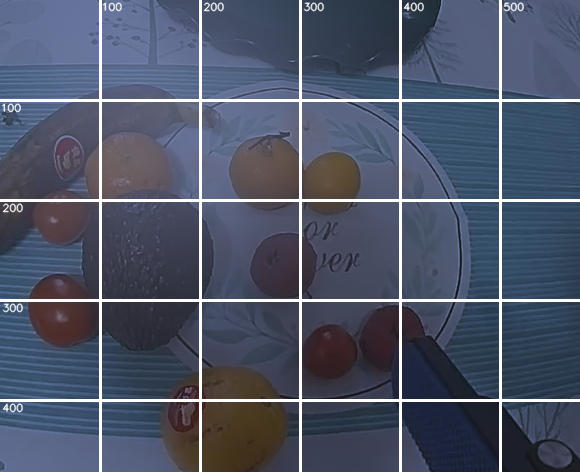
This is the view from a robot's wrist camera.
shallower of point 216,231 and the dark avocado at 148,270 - the dark avocado at 148,270
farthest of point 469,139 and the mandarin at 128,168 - point 469,139
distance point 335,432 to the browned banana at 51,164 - 20.1 centimetres
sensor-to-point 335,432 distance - 25.2 centimetres
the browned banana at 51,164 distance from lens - 24.8 centimetres
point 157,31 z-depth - 33.7 centimetres
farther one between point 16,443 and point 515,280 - point 515,280
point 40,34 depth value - 31.7 centimetres
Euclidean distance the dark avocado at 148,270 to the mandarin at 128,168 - 6.3 centimetres
